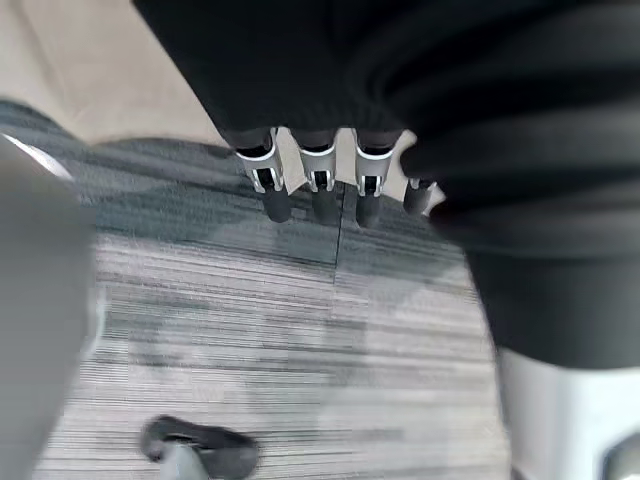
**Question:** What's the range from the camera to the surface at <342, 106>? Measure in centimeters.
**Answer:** 7.6

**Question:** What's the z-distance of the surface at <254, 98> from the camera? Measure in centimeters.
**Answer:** 7.7

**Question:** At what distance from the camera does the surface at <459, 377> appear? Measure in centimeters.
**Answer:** 72.9

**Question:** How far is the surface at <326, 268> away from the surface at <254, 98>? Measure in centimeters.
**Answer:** 54.6

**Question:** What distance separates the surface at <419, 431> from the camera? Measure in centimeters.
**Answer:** 70.1

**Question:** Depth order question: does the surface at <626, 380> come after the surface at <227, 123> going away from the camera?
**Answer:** No

